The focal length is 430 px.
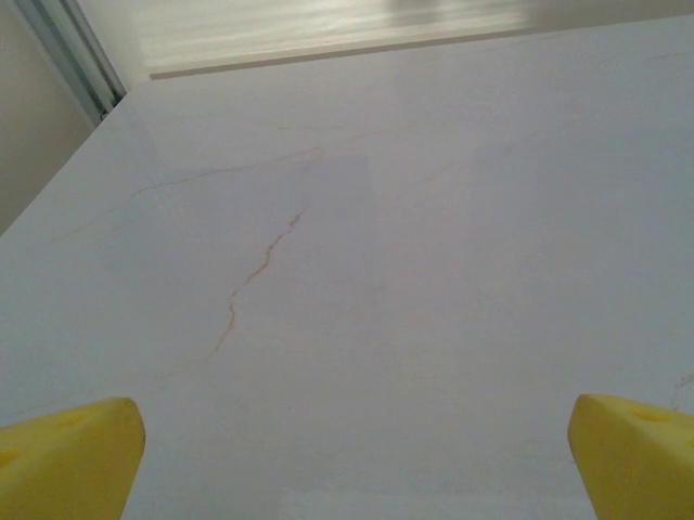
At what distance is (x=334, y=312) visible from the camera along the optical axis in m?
0.205

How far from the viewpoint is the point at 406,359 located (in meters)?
0.182

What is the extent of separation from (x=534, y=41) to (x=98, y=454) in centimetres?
42.5

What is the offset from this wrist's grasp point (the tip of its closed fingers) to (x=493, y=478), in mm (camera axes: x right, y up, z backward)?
(49, -41, -52)

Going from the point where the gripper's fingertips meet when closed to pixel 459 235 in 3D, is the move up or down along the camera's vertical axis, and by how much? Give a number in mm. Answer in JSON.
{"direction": "up", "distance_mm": 47}

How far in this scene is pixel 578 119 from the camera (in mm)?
282

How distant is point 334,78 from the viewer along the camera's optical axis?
376 mm

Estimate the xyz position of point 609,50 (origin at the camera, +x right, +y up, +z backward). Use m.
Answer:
(0.211, 0.168, -0.340)

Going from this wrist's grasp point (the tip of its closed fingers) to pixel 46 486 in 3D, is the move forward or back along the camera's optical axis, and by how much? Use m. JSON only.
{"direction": "back", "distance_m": 0.026}

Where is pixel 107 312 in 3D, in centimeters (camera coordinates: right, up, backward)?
(-12.9, -2.9, -22.7)

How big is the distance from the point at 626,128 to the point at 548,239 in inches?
4.63

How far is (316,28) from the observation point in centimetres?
40.7

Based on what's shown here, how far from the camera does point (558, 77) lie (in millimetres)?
323

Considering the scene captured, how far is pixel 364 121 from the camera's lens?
0.321 m

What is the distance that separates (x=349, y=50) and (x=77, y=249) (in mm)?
306

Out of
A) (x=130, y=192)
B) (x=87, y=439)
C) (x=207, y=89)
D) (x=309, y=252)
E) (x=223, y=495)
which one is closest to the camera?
(x=87, y=439)

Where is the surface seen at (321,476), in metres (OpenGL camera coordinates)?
(-0.010, -0.079, -0.155)

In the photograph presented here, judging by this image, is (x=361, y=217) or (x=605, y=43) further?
(x=605, y=43)

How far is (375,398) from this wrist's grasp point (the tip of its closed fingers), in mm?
82

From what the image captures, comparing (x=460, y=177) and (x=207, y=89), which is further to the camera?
(x=207, y=89)

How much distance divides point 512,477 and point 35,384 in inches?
8.44

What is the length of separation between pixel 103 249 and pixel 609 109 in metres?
0.343

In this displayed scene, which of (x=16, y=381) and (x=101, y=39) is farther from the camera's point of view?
(x=101, y=39)

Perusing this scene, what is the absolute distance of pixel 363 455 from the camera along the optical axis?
15.8 cm

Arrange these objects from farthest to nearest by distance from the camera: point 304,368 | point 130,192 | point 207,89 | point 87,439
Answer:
point 207,89
point 130,192
point 304,368
point 87,439

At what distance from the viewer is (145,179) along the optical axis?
31.3 cm
